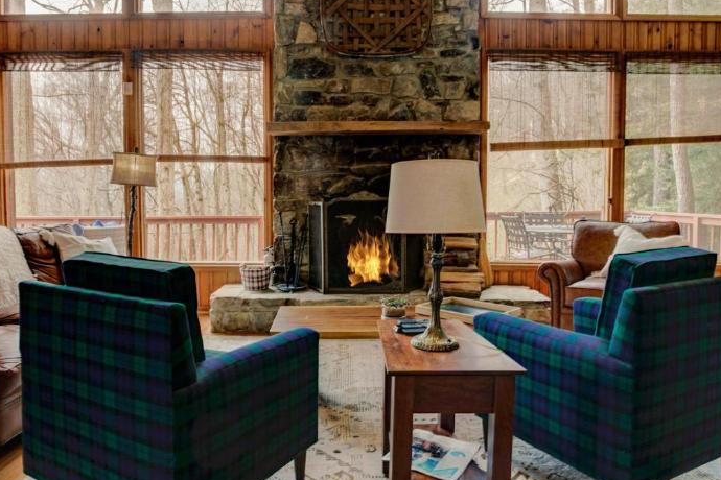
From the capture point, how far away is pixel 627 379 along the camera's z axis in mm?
1680

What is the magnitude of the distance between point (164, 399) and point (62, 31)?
181 inches

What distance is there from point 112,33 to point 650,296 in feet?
15.8

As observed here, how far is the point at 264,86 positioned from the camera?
15.7 feet

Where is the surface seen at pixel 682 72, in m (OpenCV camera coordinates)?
(2.92, -1.53, 4.96)

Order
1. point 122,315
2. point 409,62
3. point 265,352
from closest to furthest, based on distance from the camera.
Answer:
point 122,315, point 265,352, point 409,62

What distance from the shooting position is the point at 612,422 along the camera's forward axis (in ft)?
5.66

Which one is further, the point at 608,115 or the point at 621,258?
the point at 608,115

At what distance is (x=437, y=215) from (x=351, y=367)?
1957mm

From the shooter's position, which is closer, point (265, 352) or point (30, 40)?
point (265, 352)

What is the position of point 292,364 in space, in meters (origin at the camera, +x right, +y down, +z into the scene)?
(-0.23, 0.42, 1.82)

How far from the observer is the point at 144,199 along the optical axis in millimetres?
4864

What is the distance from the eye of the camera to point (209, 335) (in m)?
4.11

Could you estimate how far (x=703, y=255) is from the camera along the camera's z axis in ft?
6.42

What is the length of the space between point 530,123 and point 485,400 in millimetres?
3834

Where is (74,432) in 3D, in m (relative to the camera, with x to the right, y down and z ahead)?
(-0.84, 0.56, 1.56)

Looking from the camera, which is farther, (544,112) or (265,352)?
(544,112)

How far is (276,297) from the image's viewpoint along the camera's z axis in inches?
166

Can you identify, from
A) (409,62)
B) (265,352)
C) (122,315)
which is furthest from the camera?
(409,62)

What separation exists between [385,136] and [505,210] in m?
1.36

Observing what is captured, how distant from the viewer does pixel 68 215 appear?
491cm

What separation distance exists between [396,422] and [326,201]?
2.86 meters

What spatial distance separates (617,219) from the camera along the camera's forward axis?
5.00m
